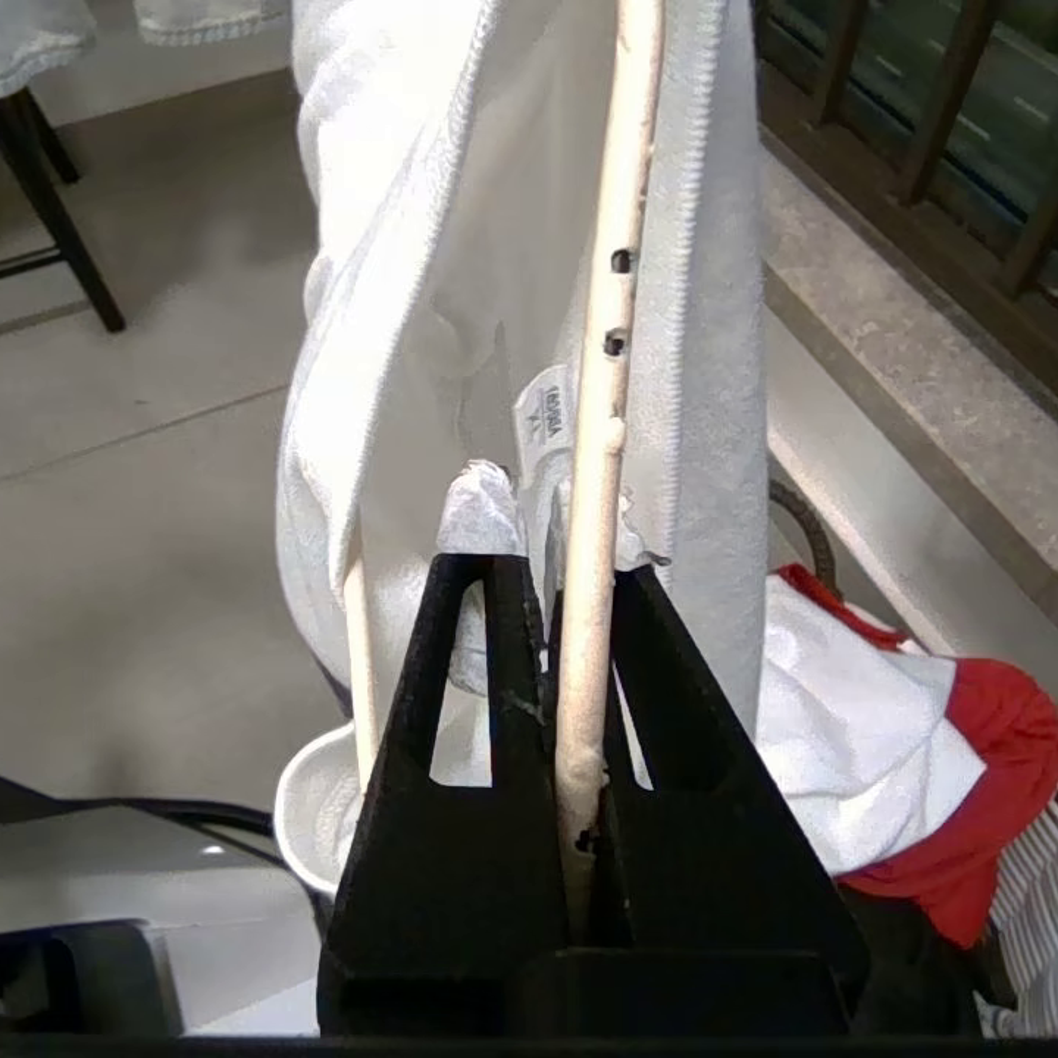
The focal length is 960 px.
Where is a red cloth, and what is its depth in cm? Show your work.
Pixel: (1001, 710)
Endpoints: (914, 900), (1031, 679)
Size in the image = sqrt((1031 - 914)**2 + (900 - 679)**2) = 250 px
Real size ~ 13.1 cm
Depth = focal length * real size / size in the image = 960 * 13.1 / 250 = 50.3 cm
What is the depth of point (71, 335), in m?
1.309
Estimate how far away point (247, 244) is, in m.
1.376
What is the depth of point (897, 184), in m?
0.796
